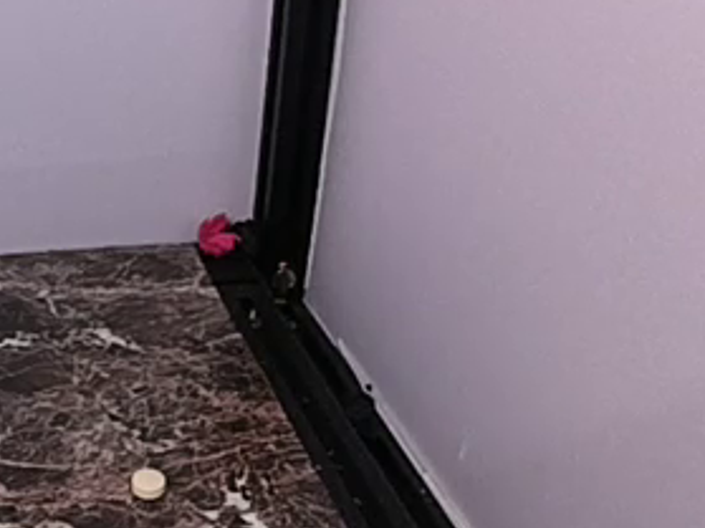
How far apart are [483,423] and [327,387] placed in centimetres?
8.4

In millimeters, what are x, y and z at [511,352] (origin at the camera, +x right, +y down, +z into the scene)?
(66, 36, 355)

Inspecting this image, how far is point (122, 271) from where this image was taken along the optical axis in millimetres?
452

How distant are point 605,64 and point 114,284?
27.3 centimetres

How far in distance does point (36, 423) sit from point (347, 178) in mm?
227

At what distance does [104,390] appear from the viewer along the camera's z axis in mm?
358

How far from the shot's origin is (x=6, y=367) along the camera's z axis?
359mm

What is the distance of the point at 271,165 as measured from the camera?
51.1 cm

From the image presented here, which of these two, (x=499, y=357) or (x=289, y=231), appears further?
(x=289, y=231)

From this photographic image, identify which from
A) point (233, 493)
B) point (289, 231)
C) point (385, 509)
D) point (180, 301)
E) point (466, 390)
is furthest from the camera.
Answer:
point (289, 231)

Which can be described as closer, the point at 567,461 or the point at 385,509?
the point at 567,461

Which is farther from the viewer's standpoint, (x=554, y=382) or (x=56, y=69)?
(x=56, y=69)

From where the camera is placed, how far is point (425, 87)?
40.0cm

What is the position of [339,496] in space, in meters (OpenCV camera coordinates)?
(-0.003, 0.090, 0.331)

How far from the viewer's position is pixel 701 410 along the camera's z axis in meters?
0.259

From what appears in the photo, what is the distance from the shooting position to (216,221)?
0.532m

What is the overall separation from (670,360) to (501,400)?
0.338 ft

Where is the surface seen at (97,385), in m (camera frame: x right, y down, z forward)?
(-0.109, 0.053, 0.360)

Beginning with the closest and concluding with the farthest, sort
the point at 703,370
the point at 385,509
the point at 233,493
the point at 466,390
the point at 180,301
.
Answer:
the point at 703,370 → the point at 233,493 → the point at 385,509 → the point at 466,390 → the point at 180,301

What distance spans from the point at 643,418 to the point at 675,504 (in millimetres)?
32

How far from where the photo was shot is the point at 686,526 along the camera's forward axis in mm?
264

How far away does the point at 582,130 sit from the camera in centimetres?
30.5

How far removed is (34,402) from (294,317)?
19.0 centimetres
